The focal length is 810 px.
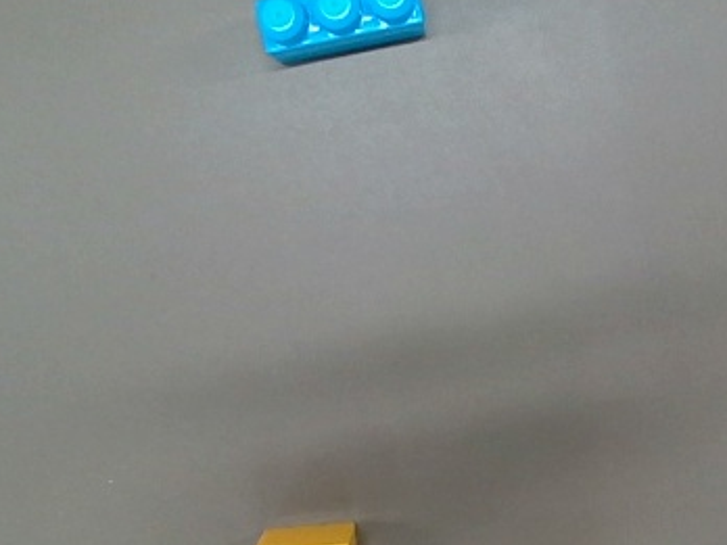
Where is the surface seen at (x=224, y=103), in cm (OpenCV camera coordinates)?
(-8.6, -10.6, 53.5)

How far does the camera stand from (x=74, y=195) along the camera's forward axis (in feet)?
1.809

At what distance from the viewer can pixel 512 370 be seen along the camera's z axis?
53.6 cm

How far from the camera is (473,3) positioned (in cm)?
51.3

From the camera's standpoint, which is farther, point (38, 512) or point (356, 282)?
point (38, 512)

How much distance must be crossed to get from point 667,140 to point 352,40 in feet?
0.687

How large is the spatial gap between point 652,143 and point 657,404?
6.92 inches

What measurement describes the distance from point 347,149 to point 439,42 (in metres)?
0.089

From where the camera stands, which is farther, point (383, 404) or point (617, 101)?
point (383, 404)

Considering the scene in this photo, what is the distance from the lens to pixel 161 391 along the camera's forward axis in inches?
22.11

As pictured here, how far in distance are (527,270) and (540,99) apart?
11.0cm

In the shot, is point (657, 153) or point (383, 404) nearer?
point (657, 153)

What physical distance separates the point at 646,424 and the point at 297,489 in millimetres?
244

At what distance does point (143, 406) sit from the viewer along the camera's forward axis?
564 millimetres

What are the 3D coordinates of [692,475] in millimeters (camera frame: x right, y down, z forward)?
(229, 141, 533)

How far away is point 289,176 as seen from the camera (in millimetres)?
536

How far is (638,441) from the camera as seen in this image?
21.02 inches

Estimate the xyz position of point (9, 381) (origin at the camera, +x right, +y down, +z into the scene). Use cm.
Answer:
(-23.4, 7.4, 57.1)

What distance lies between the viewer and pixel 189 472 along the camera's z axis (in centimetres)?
56.7

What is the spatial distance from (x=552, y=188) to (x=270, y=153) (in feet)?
0.600

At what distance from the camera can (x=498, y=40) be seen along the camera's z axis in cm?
51.3
